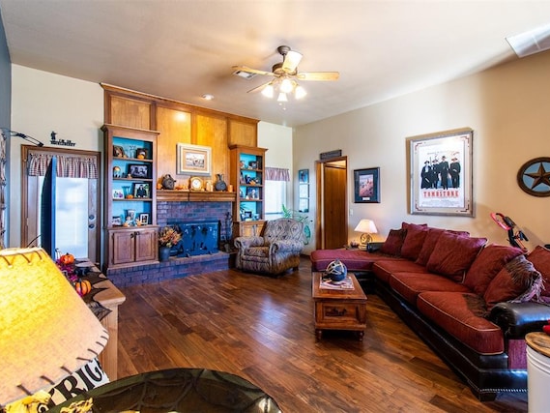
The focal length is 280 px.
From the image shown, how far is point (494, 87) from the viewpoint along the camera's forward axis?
3735 mm

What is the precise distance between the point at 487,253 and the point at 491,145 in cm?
194

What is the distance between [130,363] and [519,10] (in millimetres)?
4699

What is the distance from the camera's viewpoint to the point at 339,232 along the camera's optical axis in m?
6.83

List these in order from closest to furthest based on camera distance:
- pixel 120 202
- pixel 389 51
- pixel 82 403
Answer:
pixel 82 403 → pixel 389 51 → pixel 120 202

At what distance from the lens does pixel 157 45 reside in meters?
3.39

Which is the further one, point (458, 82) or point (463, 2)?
point (458, 82)

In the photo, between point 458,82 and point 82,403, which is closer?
point 82,403

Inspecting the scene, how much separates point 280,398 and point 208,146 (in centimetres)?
479

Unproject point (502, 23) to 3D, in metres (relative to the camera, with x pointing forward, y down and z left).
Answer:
(2.81, -1.86, -2.31)

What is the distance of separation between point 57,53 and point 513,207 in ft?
20.1

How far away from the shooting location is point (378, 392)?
1.96 m

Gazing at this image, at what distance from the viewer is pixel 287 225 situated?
5.78 meters

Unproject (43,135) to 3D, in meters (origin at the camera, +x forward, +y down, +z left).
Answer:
(4.23, -1.02, 3.33)

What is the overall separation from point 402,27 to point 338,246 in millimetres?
4822

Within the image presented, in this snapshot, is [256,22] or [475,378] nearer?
[475,378]

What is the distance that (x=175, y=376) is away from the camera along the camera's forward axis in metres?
1.12

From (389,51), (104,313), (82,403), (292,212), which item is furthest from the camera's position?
(292,212)

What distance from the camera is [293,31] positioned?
302 cm

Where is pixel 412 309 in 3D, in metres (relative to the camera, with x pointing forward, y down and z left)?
(2.81, 1.03, -1.38)

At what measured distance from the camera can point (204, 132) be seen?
574 centimetres

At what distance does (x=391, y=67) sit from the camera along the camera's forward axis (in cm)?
381

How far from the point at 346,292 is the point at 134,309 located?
2.56 meters
